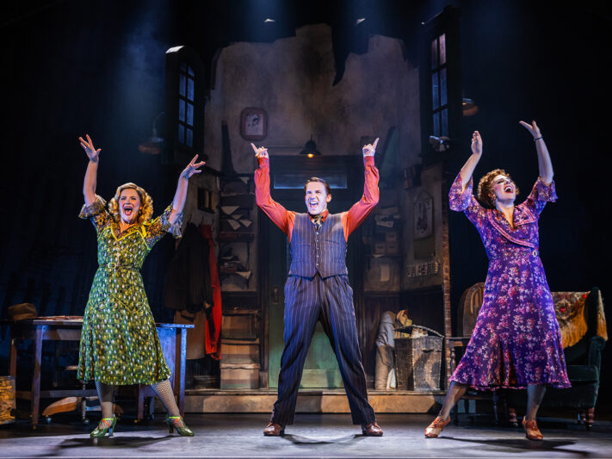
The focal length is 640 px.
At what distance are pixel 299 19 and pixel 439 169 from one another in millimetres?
2825

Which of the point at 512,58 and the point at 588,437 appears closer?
the point at 588,437

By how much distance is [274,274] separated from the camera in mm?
7859

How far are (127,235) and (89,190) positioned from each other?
1.18 ft

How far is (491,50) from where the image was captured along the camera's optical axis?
779 cm

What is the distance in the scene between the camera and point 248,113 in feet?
26.5

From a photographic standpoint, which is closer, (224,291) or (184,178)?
(184,178)

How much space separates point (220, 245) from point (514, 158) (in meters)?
3.66

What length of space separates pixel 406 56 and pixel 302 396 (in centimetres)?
440

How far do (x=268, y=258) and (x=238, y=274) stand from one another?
410 mm

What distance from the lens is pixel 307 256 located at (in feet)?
13.1

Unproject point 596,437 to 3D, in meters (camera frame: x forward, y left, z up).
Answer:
(3.89, -1.78, -1.27)

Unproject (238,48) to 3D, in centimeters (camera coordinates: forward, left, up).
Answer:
(817, 86, 230)

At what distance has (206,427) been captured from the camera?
15.1 ft

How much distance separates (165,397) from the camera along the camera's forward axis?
4009 mm

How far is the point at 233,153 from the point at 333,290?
440cm

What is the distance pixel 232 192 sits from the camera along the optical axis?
7930mm

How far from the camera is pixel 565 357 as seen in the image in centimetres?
518

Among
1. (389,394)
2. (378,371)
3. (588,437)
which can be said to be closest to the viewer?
(588,437)

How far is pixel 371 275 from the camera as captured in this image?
783 centimetres

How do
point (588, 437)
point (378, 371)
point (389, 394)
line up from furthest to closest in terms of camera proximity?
point (378, 371), point (389, 394), point (588, 437)

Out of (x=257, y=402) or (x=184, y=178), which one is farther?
(x=257, y=402)

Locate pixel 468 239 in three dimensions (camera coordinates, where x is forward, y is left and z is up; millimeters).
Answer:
(7236, -1841, -117)
